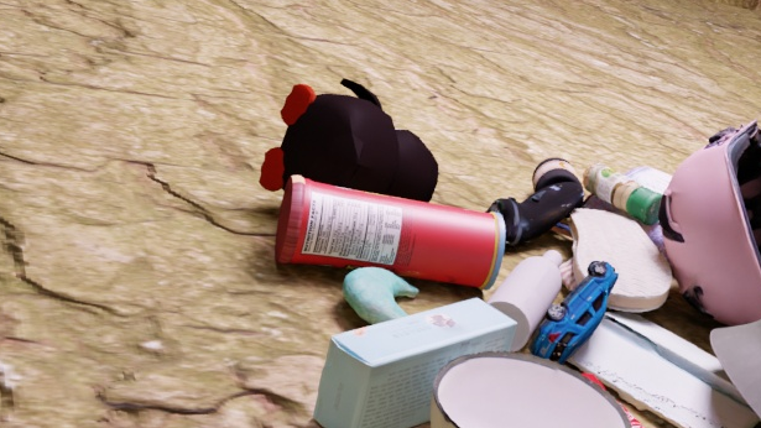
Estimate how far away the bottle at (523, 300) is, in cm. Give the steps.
Edges: (567, 261), (511, 349)
Actual size across the line of sight ≈ 10.5 cm
Size in pixels = √((567 - 511)² + (349 - 261)²) = 104 px
Focal length ≈ 1140 px
Distance from the camera = focal length × actual size / size in pixels = 1140 × 10.5 / 104 = 115.1 cm
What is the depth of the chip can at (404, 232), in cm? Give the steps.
Edges: (278, 217), (504, 248)
Actual size across the line of sight ≈ 22.6 cm
Size in pixels = √((504 - 278)² + (248 - 217)²) = 228 px
Distance from the camera = focal length × actual size / size in pixels = 1140 × 22.6 / 228 = 113.0 cm
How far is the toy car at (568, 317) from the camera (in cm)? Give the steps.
Edges: (615, 269), (536, 356)
Actual size across the line of sight ≈ 11.1 cm
Size in pixels = √((615 - 536)² + (356 - 269)²) = 118 px
Distance from the camera = focal length × actual size / size in pixels = 1140 × 11.1 / 118 = 107.2 cm
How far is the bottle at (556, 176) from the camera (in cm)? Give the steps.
Edges: (532, 183), (581, 183)
Actual size across the line of sight ≈ 6.3 cm
Size in pixels = 581 - 532 = 49 px
Distance from the camera = focal length × actual size / size in pixels = 1140 × 6.3 / 49 = 146.6 cm
